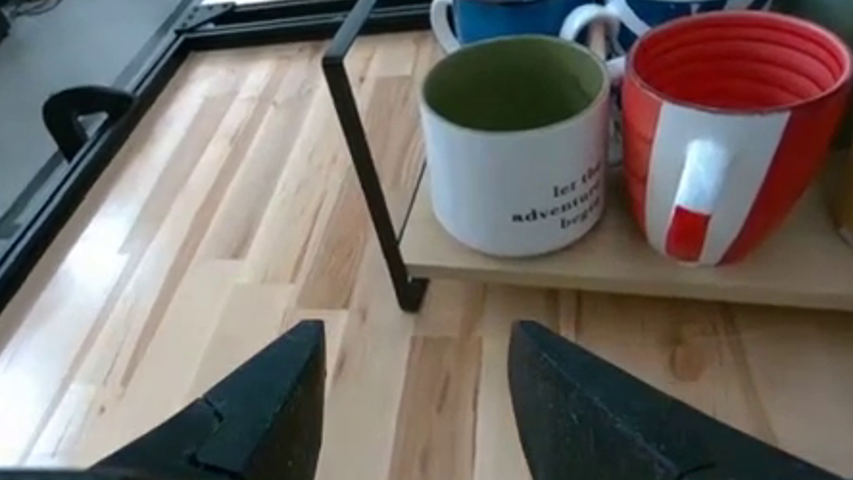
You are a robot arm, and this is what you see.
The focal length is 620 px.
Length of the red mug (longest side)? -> approximately 11.7 cm
